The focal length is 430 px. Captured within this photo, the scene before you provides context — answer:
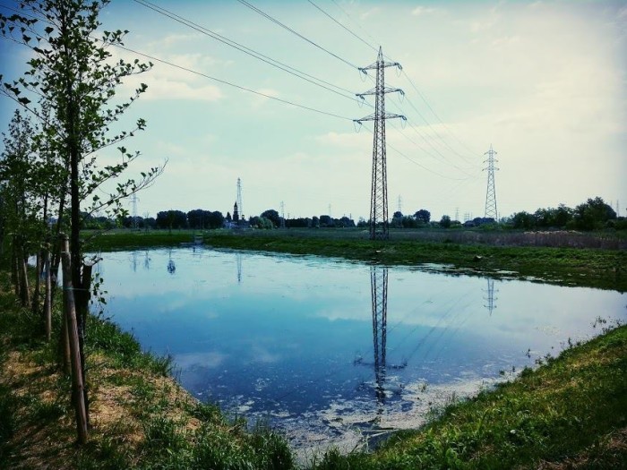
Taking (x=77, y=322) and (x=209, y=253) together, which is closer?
(x=77, y=322)

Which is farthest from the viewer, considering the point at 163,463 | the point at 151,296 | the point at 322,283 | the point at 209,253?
the point at 209,253

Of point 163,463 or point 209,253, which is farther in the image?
point 209,253

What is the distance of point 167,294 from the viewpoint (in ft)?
78.9

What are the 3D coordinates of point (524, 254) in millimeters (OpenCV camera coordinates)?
(19443, 1816, 39344)

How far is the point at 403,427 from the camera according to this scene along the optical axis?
8516 mm

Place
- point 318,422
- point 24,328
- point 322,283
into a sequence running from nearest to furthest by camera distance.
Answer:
point 318,422 → point 24,328 → point 322,283

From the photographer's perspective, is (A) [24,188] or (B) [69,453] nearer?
(B) [69,453]

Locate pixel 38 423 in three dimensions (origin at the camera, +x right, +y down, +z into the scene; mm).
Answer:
(-4451, 3054, 6898)

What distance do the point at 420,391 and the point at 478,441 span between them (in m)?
3.95

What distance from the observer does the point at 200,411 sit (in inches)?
337

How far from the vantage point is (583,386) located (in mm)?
8180

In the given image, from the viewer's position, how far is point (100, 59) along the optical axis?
21.9ft

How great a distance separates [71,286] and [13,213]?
6.99m

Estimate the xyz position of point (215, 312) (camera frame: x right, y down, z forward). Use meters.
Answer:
(-4.50, 3.58, 19.59)

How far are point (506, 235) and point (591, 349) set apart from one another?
126 feet

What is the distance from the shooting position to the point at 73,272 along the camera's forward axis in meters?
6.91

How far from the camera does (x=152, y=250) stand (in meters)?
59.6

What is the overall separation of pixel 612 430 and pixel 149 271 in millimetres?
33605

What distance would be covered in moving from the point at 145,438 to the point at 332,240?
172ft

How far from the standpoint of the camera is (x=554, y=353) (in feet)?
43.6

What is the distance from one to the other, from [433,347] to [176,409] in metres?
8.93

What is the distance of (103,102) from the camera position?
267 inches
